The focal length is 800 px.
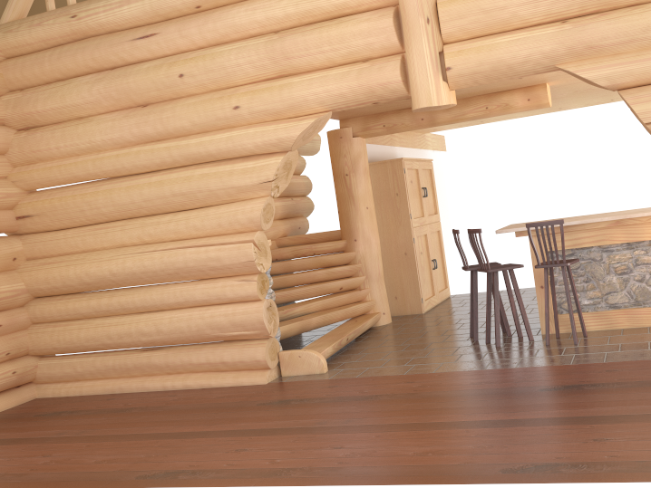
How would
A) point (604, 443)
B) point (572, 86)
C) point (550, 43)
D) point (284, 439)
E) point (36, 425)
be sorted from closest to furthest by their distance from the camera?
point (604, 443) → point (284, 439) → point (550, 43) → point (36, 425) → point (572, 86)

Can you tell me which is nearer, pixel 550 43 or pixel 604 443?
pixel 604 443

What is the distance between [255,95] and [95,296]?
10.1ft

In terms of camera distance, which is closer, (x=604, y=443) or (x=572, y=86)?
(x=604, y=443)

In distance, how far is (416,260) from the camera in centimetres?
1225

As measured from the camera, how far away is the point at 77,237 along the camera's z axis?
375 inches

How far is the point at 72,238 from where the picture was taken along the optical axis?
9560 mm

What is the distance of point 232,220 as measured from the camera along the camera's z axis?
28.6 feet

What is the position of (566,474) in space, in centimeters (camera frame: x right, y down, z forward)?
(141, 135, 469)

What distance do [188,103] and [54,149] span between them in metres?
1.84

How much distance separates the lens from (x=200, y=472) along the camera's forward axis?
229 inches

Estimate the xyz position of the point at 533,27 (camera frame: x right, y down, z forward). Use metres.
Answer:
(1.95, -2.03, 7.41)

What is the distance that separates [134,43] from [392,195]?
481 cm

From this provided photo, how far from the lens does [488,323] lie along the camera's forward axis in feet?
29.8

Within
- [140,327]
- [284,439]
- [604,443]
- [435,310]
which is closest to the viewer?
[604,443]

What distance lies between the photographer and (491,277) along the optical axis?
9.06m

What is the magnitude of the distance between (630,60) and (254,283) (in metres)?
4.34

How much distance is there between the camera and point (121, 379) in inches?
368

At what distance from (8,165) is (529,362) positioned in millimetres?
6425

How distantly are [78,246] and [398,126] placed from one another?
15.2ft

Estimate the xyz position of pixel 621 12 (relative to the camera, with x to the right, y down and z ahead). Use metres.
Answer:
(2.66, -2.08, 7.08)

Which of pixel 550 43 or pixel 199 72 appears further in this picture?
pixel 199 72

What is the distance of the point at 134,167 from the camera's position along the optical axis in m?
9.12
